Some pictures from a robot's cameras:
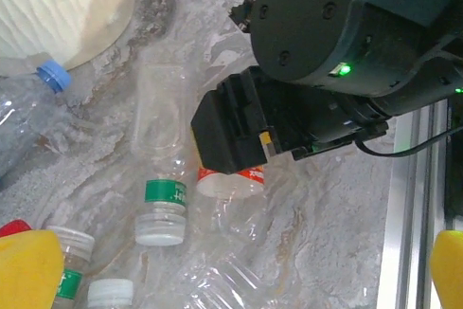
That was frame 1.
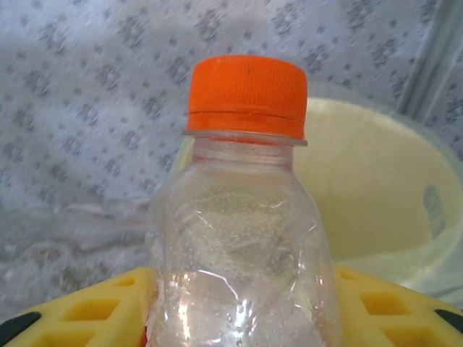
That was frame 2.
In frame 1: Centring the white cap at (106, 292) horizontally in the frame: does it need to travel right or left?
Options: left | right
right
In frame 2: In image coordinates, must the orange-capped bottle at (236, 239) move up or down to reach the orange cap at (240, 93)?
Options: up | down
up
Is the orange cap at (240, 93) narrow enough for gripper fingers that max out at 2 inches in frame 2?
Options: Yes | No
Yes
